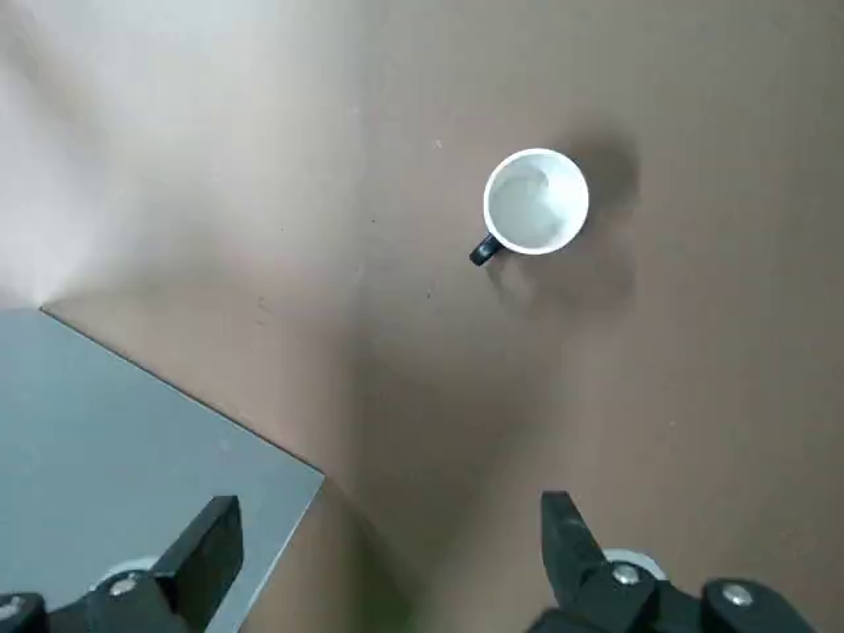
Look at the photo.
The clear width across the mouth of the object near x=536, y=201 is 8.8 centimeters.
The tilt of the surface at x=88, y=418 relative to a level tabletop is 90 deg.
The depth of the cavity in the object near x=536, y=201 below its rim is 8.3 centimeters.
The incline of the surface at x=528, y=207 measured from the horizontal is 2 deg.
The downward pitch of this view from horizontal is 82 deg.
